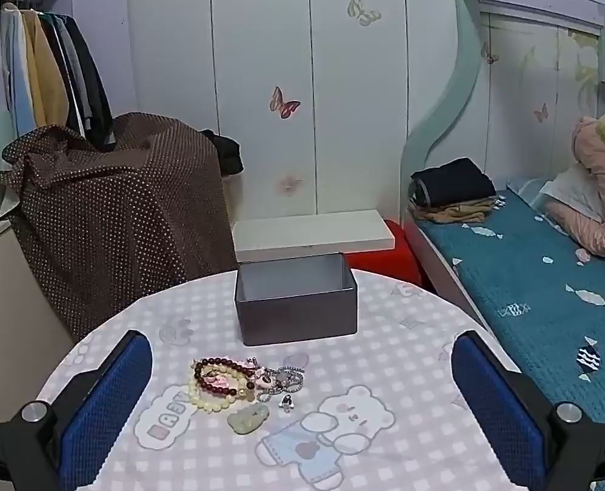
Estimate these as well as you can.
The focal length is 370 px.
[request] Depth estimate for the spot at pixel 269,186, please. Measure in feet.
[reply] About 5.3 ft.
[request] Am I right that the spot at pixel 261,421 is closer to the camera than the spot at pixel 504,173, or not?
[reply] yes
[request] Give me the range from the camera to the spot at pixel 93,5. Measure in feet.
[reply] 3.7 ft from the camera.
[request] Camera-wise, the spot at pixel 561,200 or the spot at pixel 179,303, which is closer?
[reply] the spot at pixel 179,303
[request] depth of the spot at pixel 488,51
Measure in feet.
[reply] Around 4.4 ft.
[request] Now find how far the spot at pixel 179,303 is from the spot at pixel 93,5. Measure in feet.
[reply] Just about 4.6 ft.
